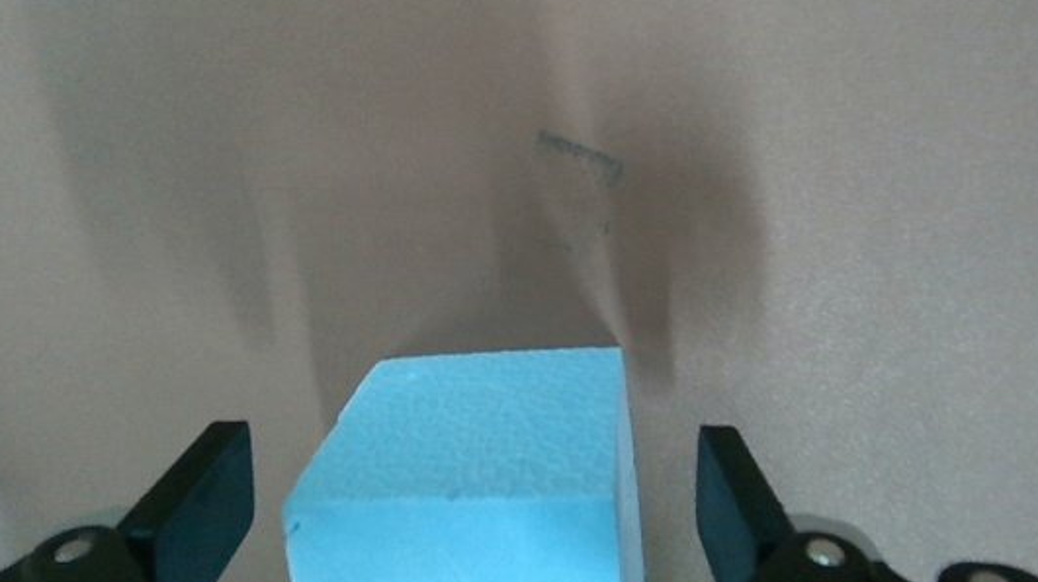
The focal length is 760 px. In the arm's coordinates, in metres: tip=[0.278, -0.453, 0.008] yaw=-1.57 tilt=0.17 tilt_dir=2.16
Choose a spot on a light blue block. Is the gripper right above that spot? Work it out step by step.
Light blue block: at (462, 510)
Going straight down, the gripper lands at: (474, 468)
Gap right in the picture: about 0.006 m
Gap up in the picture: about 0.018 m (measured in the arm's xy plane; from this camera angle, the point appears below the landing spot)
Picture right, in the arm's axes = (cos(yaw), sin(yaw)) = (cos(-1.57), sin(-1.57)) = (0.001, -1.000)
Picture up, in the arm's axes = (-sin(yaw), cos(yaw)) = (1.000, 0.001)
Move = gap right * picture right + gap up * picture up = 0.006 * (0.001, -1.000) + 0.018 * (1.000, 0.001) = (0.018, -0.006) m
Goal = tip + move = (0.278, -0.453) + (0.018, -0.006) = (0.296, -0.459) m
Distance to move = sqrt(0.018^2 + (-0.006)^2) = 0.019 m
Lined up (within 0.02 m)? 0.019 < 0.02, so yes
